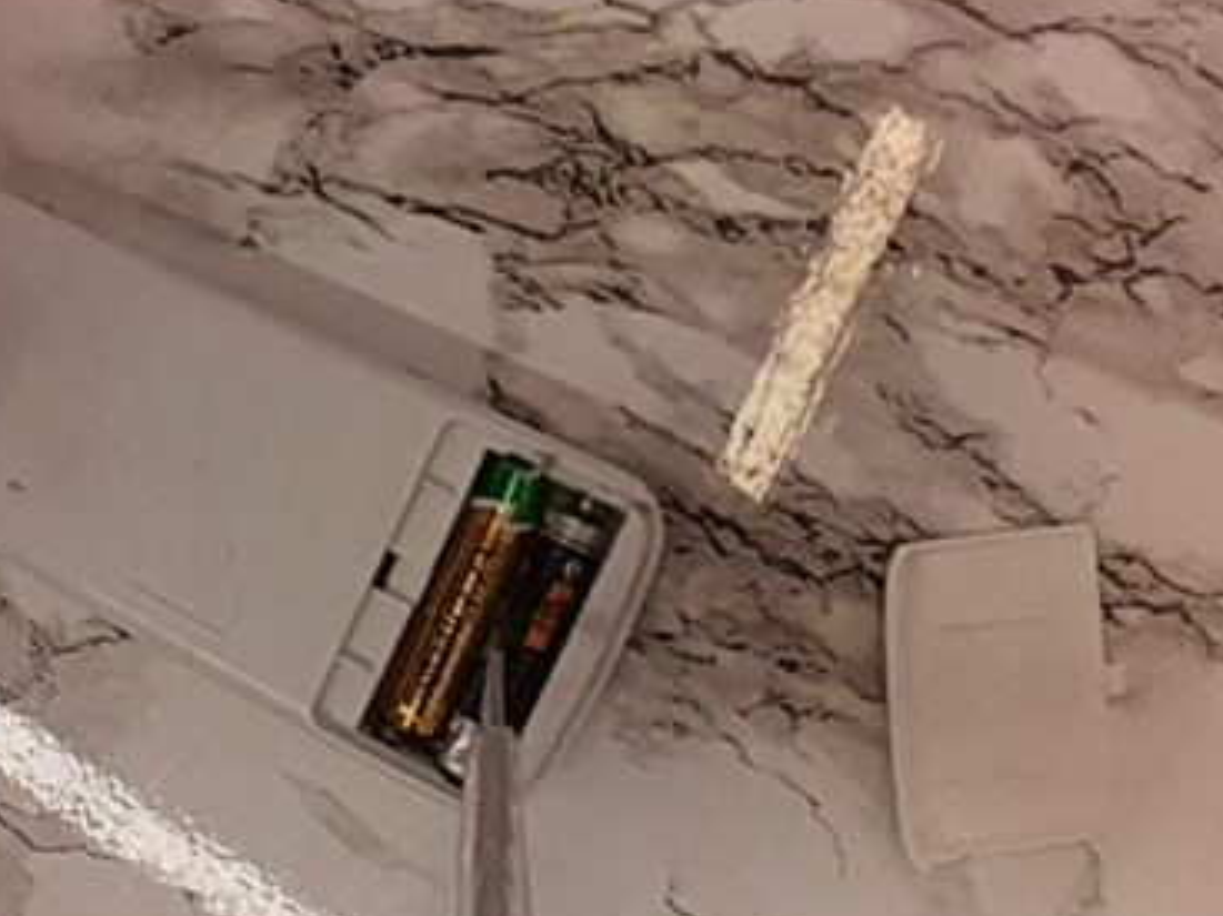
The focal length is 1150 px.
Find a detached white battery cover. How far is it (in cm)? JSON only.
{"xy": [994, 617], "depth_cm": 15.8}
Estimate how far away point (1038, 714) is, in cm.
15.6
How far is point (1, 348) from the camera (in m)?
0.174
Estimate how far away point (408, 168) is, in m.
0.182
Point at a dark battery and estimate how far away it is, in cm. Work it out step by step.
Position in the image: (438, 644)
Edge pixels: (398, 743), (522, 459)
Span in the image = sqrt((522 - 398)^2 + (743 - 459)^2) = 310 px
Real span ≈ 4.5 cm
Distance from the camera = focal length * real span / span in the image = 1150 * 4.5 / 310 = 16.7 cm
